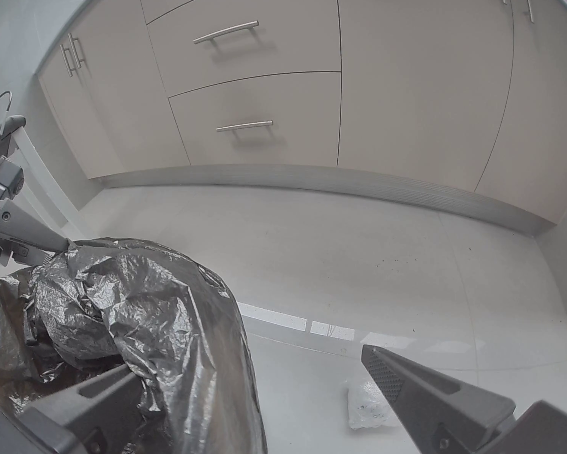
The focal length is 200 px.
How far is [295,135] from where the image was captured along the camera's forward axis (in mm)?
461

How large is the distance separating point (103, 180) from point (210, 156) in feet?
2.764

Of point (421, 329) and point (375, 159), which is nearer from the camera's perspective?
point (421, 329)

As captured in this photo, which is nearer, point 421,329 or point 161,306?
point 161,306

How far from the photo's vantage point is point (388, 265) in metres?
0.391

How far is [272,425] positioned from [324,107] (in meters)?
0.585

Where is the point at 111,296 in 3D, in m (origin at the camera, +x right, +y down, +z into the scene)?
(-0.068, 0.026, 0.057)

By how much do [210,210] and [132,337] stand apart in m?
0.565

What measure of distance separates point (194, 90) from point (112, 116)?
0.381 m

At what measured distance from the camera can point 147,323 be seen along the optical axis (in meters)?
0.055

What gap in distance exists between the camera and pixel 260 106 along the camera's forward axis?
430 mm

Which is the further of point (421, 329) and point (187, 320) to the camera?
point (421, 329)

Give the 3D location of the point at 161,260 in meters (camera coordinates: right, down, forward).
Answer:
(-0.055, 0.014, 0.078)

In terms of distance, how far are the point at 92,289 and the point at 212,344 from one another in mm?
58

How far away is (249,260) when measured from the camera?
1.391ft

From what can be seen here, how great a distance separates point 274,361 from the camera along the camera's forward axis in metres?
0.265

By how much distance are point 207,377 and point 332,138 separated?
49.1cm

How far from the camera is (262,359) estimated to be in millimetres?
267

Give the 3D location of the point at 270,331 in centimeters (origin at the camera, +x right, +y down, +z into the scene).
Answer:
(-2.0, 17.6, 30.3)

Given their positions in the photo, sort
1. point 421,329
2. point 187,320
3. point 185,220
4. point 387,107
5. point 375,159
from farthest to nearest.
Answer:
point 185,220
point 375,159
point 387,107
point 421,329
point 187,320

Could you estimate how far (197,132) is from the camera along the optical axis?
507mm

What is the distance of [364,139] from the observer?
424 mm

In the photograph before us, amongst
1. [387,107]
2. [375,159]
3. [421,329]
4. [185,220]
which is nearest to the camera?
[421,329]
